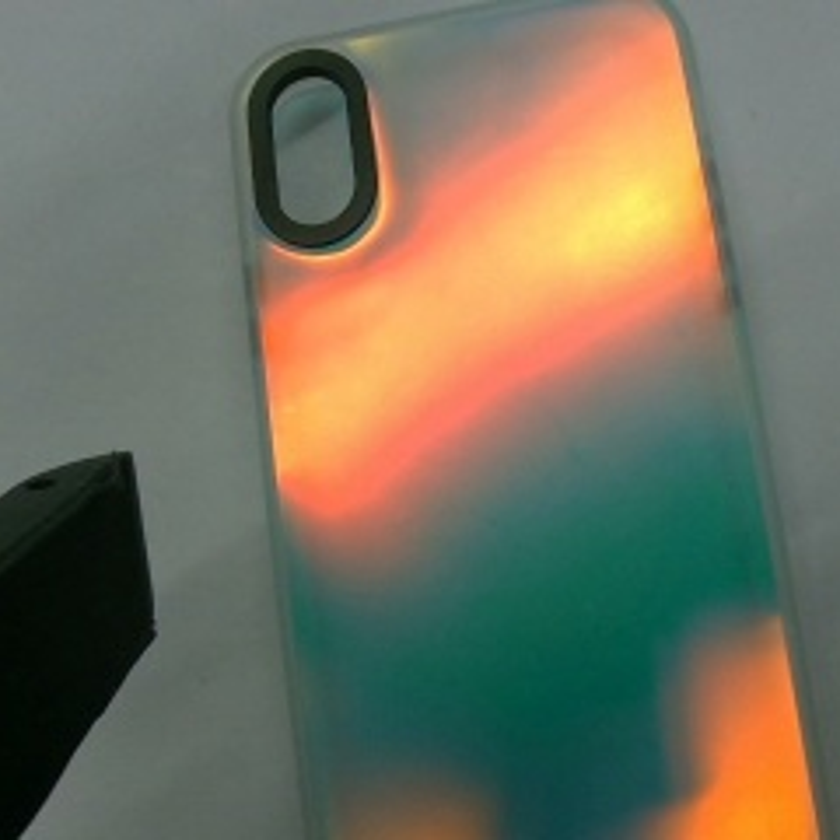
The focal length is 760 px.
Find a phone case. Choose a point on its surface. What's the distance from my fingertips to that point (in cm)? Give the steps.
Where the fingertips would meet: at (519, 471), depth ~ 11.4 cm
Phone case: at (540, 652), depth ~ 11.6 cm
Ahead = object depth - fingertip depth = 11.6 - 11.4 = 0.2 cm
Right of the fingertips ~ 0.3 cm
Down from the fingertips ~ 2.8 cm
Straight-line distance = sqrt(ahead**2 + right**2 + down**2) = sqrt(0.2**2 + 0.3**2 + 2.8**2) = 2.8 cm
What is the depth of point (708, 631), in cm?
11.5
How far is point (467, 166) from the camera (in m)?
0.126
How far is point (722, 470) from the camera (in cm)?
11.8
